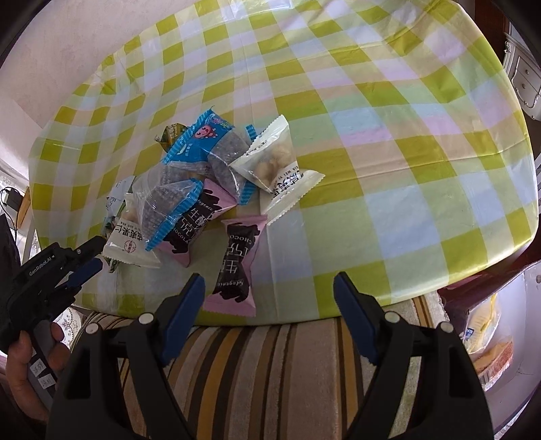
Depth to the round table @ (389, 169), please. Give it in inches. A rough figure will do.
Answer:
6
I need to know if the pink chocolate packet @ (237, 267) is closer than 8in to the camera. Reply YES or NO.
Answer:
YES
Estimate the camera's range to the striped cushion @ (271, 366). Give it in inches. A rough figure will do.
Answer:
4
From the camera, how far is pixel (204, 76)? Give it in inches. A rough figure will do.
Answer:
13
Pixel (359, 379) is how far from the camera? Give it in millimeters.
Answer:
87
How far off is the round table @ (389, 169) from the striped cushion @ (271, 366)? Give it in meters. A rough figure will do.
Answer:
0.19
